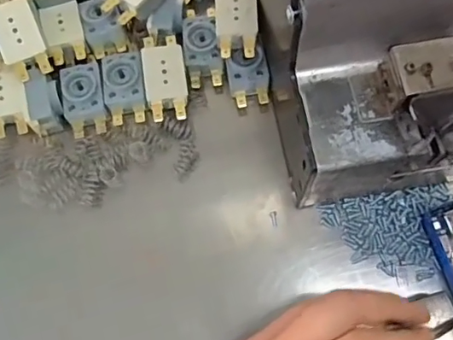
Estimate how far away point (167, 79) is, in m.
0.32
